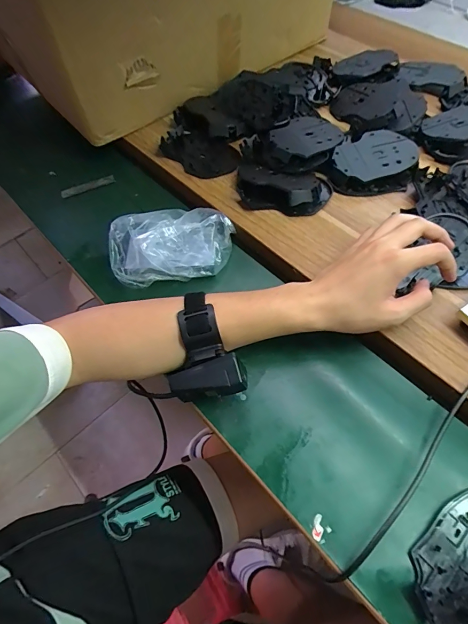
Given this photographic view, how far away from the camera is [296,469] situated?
0.312m

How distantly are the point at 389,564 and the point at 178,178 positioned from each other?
1.522 feet

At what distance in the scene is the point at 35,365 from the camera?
291mm

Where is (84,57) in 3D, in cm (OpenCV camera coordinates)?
(-16.4, -27.8, 37.7)

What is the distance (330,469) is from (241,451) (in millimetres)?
82

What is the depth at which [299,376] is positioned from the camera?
14.11 inches

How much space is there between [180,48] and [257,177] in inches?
8.71

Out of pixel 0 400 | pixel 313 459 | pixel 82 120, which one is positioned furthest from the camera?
pixel 82 120

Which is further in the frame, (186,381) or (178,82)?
(178,82)

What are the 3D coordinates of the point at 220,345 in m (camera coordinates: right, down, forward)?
(-0.013, 0.033, 0.331)

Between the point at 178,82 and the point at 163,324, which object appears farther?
the point at 178,82

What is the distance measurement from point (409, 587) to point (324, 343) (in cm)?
21.2

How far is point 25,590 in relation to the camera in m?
0.363

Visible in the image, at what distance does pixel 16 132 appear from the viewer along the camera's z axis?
550mm

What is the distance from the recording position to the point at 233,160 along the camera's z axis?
47.8 centimetres

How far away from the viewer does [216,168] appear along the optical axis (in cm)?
47.3

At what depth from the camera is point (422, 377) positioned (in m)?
0.334

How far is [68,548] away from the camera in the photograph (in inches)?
15.41

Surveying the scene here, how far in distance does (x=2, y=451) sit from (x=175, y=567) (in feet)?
2.809

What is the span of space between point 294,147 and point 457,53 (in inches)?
20.75

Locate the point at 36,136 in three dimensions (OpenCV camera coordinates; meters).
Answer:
(-0.307, -0.272, 0.534)

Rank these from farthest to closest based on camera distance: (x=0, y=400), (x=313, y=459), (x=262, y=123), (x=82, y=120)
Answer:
1. (x=82, y=120)
2. (x=262, y=123)
3. (x=313, y=459)
4. (x=0, y=400)

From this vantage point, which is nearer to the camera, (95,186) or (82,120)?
(95,186)
